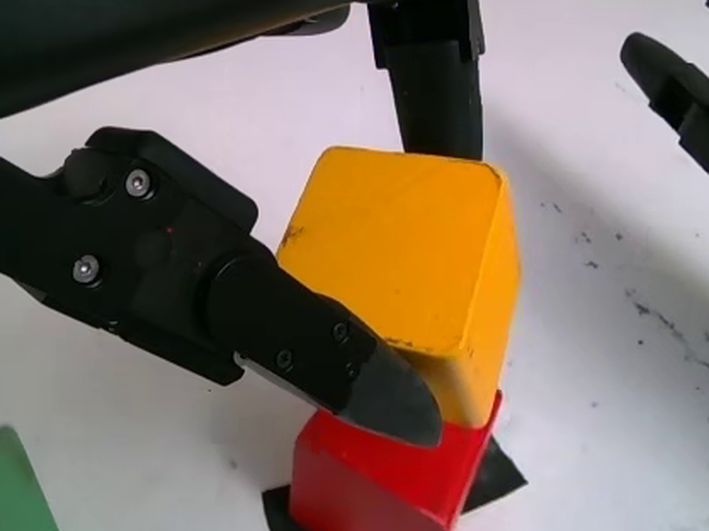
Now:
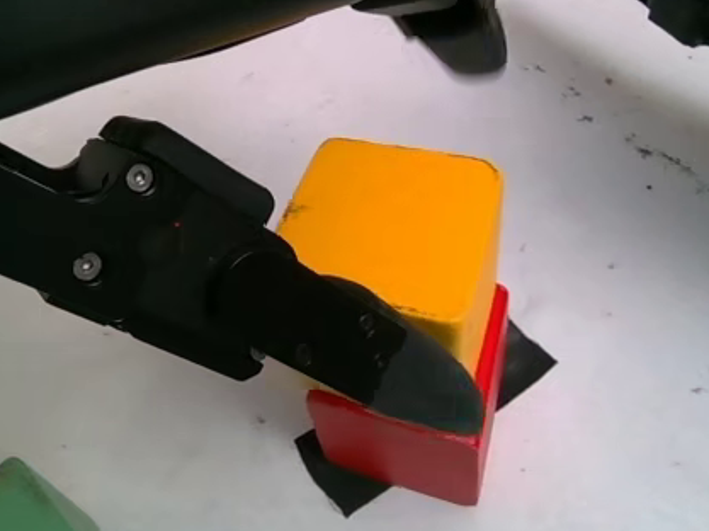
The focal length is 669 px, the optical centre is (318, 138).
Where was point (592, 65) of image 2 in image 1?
[606, 219]
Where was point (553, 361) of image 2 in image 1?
[524, 481]
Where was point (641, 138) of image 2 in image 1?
[641, 295]
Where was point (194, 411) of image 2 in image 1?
[170, 438]
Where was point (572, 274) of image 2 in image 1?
[555, 403]
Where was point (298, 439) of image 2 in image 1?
[266, 492]
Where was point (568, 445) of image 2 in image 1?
out of view
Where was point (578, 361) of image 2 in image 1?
[548, 486]
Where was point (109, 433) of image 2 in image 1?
[83, 438]
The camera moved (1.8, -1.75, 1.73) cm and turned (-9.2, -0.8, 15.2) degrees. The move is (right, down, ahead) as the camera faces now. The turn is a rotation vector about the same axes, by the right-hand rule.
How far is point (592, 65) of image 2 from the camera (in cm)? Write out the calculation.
Match in image 1: (606, 219)
Lens distortion: small
Corrected for the turn = (606, 219) rotated by (9.2, 0.8, -15.2) degrees = (615, 32)
Parallax in y = 32 − 65 = -33 px
Pixels from centre = 32 − 138 = -106 px
Depth = (focal length × move down − pixels from centre × move ahead) / parallax = (669 × (-1.75) − (-106) × 1.73) / (-33) = (-1170.75 − (-183.38)) / (-33) = -987.37 / (-33) = 29.9 cm
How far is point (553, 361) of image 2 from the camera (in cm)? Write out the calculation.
Match in image 1: (524, 481)
Lens distortion: small
Corrected for the turn = (524, 481) rotated by (9.2, 0.8, -15.2) degrees = (587, 295)
Parallax in y = 295 − 361 = -66 px
Pixels from centre = 295 − 138 = 157 px
Depth = (focal length × move down − pixels from centre × move ahead) / parallax = (669 × (-1.75) − 157 × 1.73) / (-66) = (-1170.75 − 271.61) / (-66) = -1442.36 / (-66) = 21.9 cm
